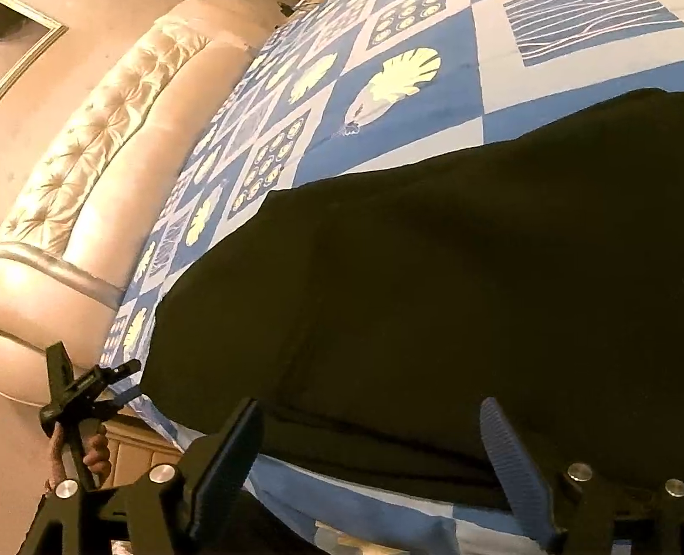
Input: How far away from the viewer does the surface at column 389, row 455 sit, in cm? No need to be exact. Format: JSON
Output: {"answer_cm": 15}
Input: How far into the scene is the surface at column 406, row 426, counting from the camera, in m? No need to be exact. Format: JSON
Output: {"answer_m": 0.15}
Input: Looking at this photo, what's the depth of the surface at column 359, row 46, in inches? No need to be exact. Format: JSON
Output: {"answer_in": 20}
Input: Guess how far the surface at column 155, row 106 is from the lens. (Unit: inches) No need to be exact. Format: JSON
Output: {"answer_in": 46}
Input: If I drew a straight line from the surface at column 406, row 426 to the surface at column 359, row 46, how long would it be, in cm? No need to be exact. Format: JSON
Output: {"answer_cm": 58}
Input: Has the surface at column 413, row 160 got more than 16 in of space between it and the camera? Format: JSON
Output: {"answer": false}
